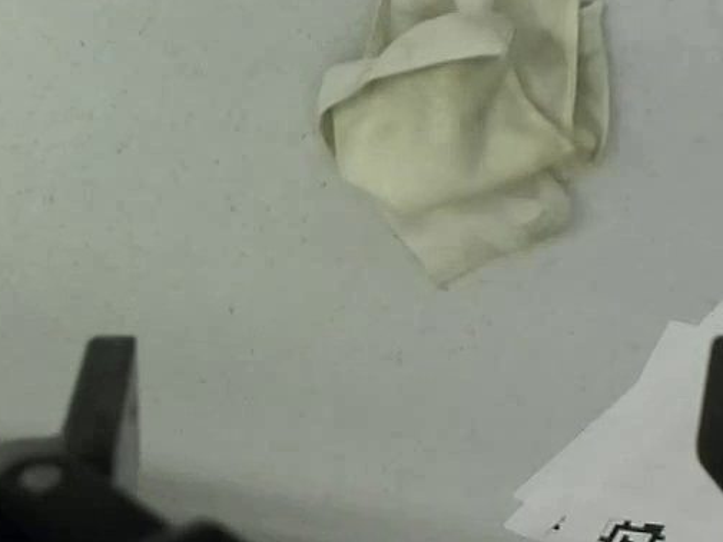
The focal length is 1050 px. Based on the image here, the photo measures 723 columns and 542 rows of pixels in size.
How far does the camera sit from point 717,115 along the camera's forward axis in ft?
1.992

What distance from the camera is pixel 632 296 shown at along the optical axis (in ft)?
2.218

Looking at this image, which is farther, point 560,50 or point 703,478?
point 703,478

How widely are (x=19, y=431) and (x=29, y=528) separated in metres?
0.646

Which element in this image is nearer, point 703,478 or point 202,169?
point 202,169

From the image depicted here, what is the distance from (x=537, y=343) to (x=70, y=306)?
29.9 centimetres

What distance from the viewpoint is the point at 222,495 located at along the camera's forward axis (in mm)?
759

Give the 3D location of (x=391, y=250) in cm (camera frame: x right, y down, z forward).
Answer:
(1.7, -1.2, 64.5)

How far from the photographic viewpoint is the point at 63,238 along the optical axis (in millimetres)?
622

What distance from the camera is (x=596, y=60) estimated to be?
1.872 feet

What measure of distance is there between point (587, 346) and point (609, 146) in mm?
145

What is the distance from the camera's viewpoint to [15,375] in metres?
0.682

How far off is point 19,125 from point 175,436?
0.838ft

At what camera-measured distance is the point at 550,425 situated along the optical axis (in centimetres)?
73.7

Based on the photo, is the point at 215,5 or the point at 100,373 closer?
the point at 100,373

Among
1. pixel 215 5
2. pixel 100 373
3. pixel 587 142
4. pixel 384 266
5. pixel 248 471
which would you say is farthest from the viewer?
pixel 248 471

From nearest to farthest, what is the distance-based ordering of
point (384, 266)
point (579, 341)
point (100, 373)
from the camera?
point (100, 373) < point (384, 266) < point (579, 341)

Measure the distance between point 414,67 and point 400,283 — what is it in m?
0.183

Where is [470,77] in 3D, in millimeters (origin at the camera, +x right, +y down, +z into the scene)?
(51, -93, 513)

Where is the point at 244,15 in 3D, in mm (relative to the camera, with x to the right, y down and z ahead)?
(-63, -136, 550)

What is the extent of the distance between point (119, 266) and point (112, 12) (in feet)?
0.547

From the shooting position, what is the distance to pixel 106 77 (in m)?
0.565

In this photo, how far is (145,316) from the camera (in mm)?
661
